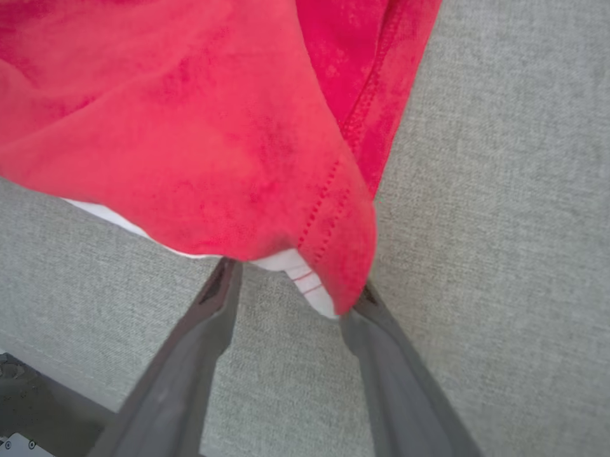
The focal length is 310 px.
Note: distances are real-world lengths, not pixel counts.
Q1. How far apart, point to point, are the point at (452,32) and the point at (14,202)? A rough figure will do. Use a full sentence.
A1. A straight line from the point at (452,32) to the point at (14,202) would be 0.19 metres long.

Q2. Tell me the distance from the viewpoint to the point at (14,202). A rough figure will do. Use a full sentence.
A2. From the lens, the point at (14,202) is about 0.13 metres away.

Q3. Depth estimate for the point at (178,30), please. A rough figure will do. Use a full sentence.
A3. In this image, the depth of the point at (178,30) is roughly 0.12 metres.

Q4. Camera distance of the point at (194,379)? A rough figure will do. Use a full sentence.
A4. The camera sees the point at (194,379) at a depth of 0.07 metres.

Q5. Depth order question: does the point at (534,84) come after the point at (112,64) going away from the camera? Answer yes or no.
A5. No.

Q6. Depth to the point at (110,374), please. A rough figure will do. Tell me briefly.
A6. The depth at the point at (110,374) is 0.12 metres.

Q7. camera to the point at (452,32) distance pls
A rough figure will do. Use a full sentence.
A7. The range from the camera to the point at (452,32) is 0.11 metres.

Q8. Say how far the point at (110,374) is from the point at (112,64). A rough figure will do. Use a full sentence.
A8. The point at (110,374) and the point at (112,64) are 0.12 metres apart.

